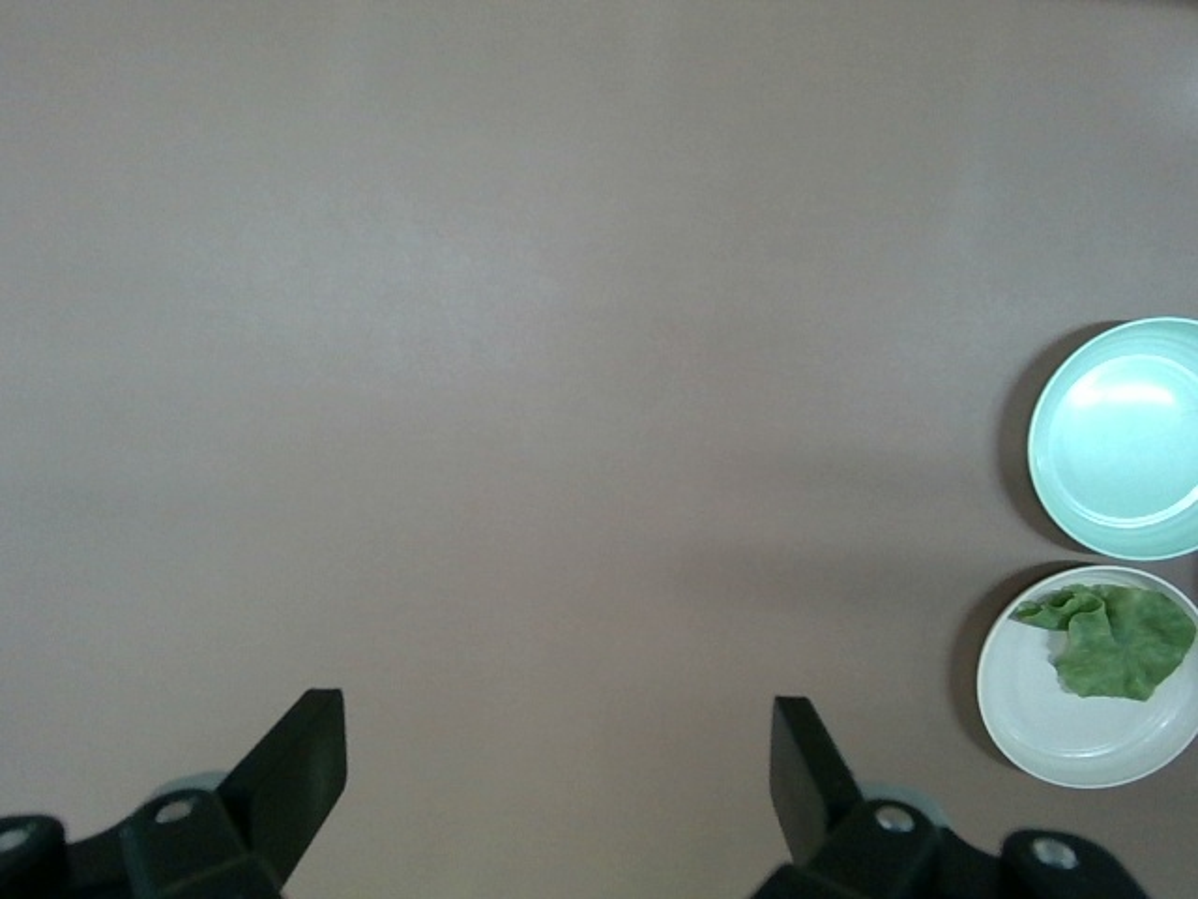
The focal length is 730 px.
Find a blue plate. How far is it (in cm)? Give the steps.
Pixel: (1112, 441)
Opposite edges: (1112, 328), (1112, 555)
Span in pixels = 555 - 328 = 227 px
True span: about 18.8 cm
Depth = focal length * true span / span in pixels = 730 * 18.8 / 227 = 60.5 cm
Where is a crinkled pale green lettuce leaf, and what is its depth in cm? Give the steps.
Pixel: (1129, 641)
Opposite edges: (1100, 695), (1107, 585)
Span in pixels = sqrt((1107 - 1100)^2 + (695 - 585)^2) = 110 px
True span: about 9.9 cm
Depth = focal length * true span / span in pixels = 730 * 9.9 / 110 = 65.7 cm
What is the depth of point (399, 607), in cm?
65.5
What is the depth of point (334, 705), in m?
0.145
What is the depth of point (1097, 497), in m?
0.609
